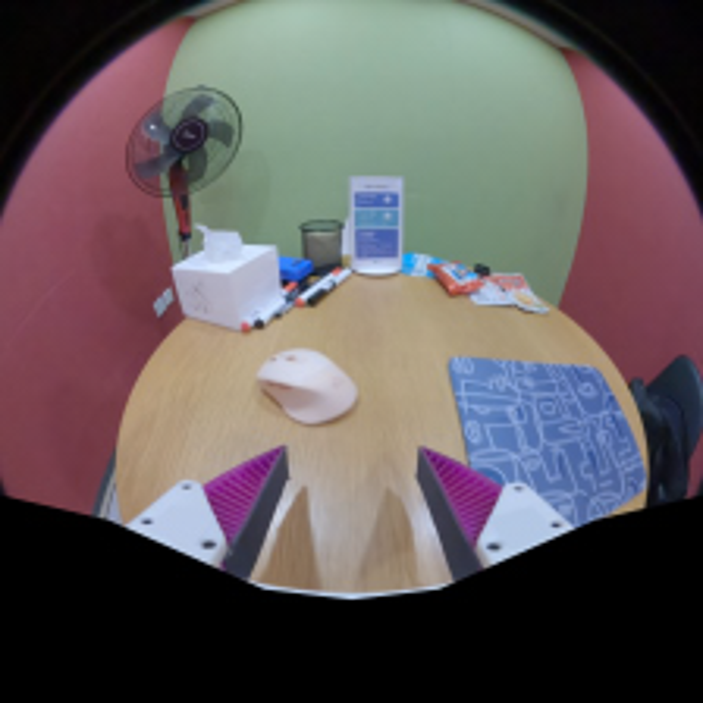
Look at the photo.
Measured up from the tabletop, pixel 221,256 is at 4 inches.
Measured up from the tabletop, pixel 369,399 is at 0 inches.
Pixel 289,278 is 1 inch above the tabletop.
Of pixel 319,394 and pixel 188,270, pixel 188,270 is higher.
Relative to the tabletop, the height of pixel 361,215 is 5 inches.
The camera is 9 inches above the tabletop.
